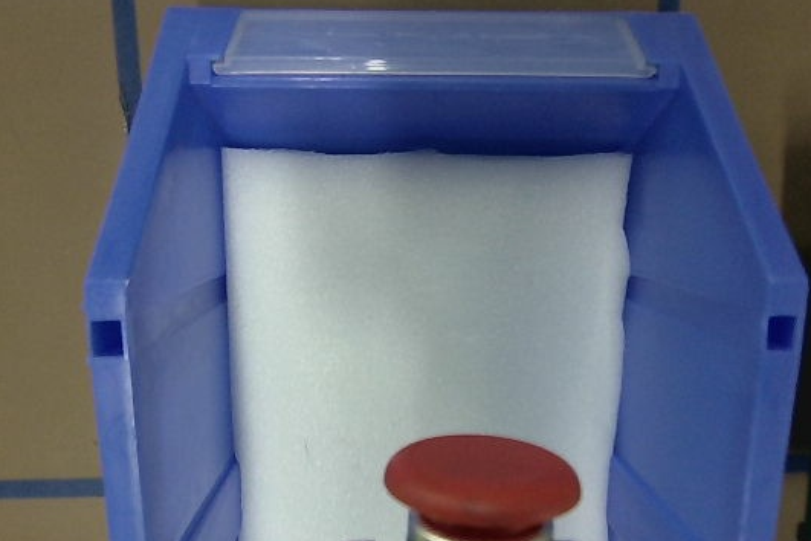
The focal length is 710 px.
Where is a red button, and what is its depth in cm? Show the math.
Location: (487, 486)
Opposite edges: (385, 478), (579, 497)
Apparent size = sqrt((579 - 385)^2 + (497 - 478)^2) = 195 px
Actual size ≈ 4.1 cm
Depth = focal length * actual size / apparent size = 710 * 4.1 / 195 = 14.9 cm
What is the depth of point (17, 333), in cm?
33.1
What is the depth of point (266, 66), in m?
0.25
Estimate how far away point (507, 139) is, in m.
0.29
